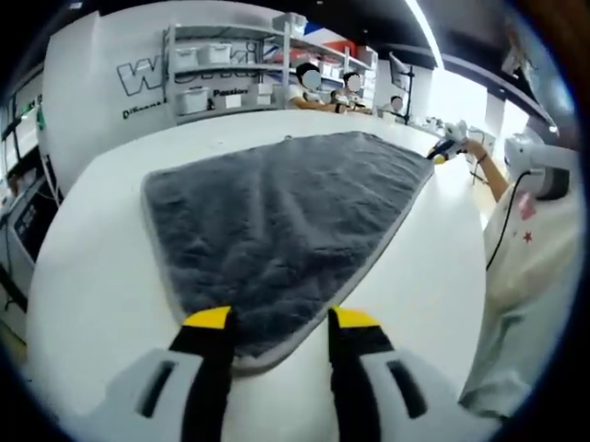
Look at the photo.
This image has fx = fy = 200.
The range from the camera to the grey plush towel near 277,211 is 0.21 metres.
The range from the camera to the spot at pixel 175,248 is 0.16 metres.
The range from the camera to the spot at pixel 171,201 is 0.22 metres.
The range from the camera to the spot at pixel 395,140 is 0.68 metres.
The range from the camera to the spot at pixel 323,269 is 0.15 metres.
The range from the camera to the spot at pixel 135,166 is 0.36 metres.
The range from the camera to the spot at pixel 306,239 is 0.17 metres.
